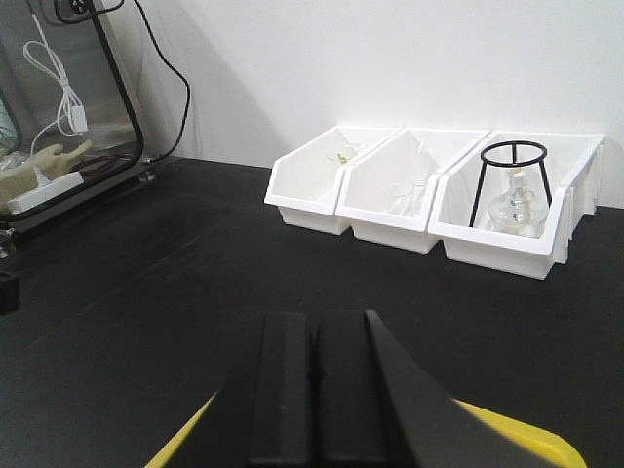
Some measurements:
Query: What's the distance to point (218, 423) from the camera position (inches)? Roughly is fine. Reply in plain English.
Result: The range from the camera to point (218, 423) is 3 in.
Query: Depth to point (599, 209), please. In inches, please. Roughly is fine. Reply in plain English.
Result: The depth of point (599, 209) is 28 in.
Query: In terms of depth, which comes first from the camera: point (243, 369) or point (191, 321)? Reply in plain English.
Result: Depth-wise, of point (243, 369) and point (191, 321), the nearer is point (243, 369).
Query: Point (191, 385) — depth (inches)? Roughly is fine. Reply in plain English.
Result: The range from the camera to point (191, 385) is 22 in.
